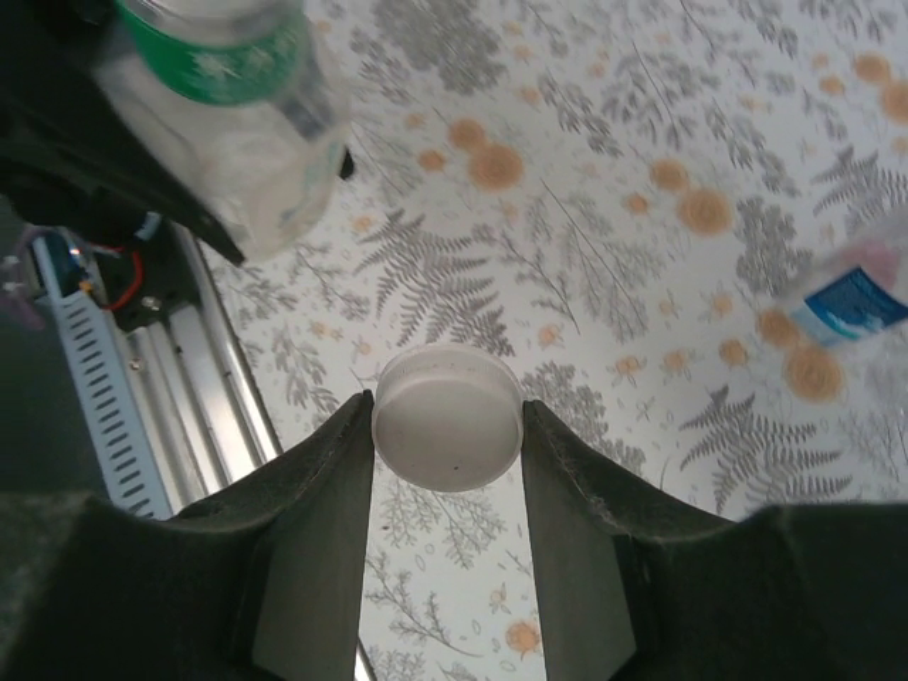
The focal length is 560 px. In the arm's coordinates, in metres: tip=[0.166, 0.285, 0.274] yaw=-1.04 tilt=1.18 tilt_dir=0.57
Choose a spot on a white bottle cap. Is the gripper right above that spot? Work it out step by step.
White bottle cap: at (449, 403)
Where the gripper would land: (450, 410)
Error right in the image ≈ 0.002 m
Error up in the image ≈ -0.001 m
Image right, in the arm's axes = (cos(yaw), sin(yaw)) = (cos(-1.04), sin(-1.04)) = (0.506, -0.862)
Image up, in the arm's axes = (-sin(yaw), cos(yaw)) = (0.862, 0.506)
Move = error right × image right + error up × image up = 0.002 × (0.506, -0.862) + (-0.001) × (0.862, 0.506) = (0.000, -0.002) m
Target = tip + move = (0.166, 0.285) + (0.000, -0.002) = (0.166, 0.283) m
Length of the move = √(0.000² + (-0.002)²) = 0.002 m
Lined up (within 0.02 m)? 0.002 < 0.02, so yes
